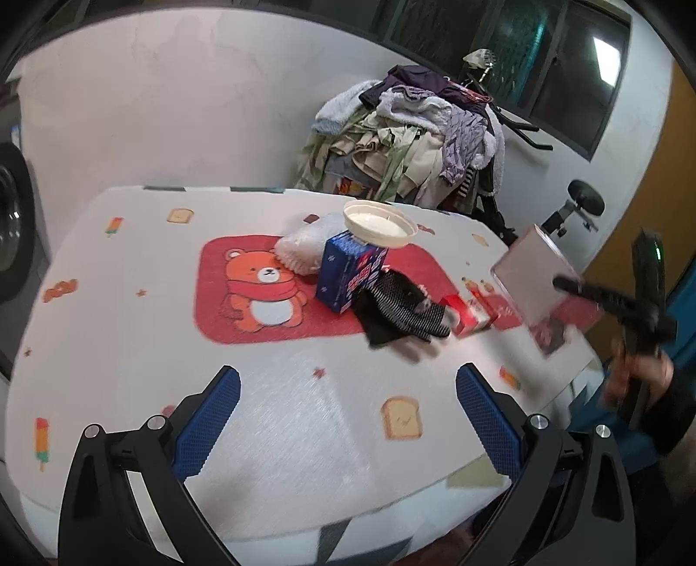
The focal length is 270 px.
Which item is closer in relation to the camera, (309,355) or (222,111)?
(309,355)

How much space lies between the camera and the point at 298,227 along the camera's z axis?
417mm

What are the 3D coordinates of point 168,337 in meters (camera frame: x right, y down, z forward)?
(-0.173, 0.047, 0.218)

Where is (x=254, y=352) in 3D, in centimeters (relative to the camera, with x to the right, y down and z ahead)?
(-8.8, 6.0, 24.1)

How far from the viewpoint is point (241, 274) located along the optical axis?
30.7 centimetres

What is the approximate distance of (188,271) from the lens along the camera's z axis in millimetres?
283

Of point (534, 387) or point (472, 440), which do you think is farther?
point (534, 387)

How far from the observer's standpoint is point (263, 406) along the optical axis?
8.13 inches

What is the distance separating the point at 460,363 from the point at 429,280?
151 millimetres

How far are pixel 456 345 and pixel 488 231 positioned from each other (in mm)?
516

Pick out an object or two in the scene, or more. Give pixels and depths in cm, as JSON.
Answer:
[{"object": "small red box", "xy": [468, 316], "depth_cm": 33.6}, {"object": "white round lid", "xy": [381, 224], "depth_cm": 30.0}, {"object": "black dotted glove", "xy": [400, 313], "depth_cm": 29.6}, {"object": "case", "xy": [533, 278], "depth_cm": 28.9}, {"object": "blue carton", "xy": [348, 274], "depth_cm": 27.4}, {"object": "table", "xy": [131, 261], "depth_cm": 25.9}]

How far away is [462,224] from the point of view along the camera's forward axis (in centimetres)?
64.2

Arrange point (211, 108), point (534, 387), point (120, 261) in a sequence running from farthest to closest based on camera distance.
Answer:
point (211, 108) → point (534, 387) → point (120, 261)

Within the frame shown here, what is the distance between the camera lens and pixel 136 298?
0.231 meters

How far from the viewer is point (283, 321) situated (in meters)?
0.278

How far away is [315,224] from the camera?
0.345 m

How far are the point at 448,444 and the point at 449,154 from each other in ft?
2.769

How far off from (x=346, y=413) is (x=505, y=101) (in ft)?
6.680
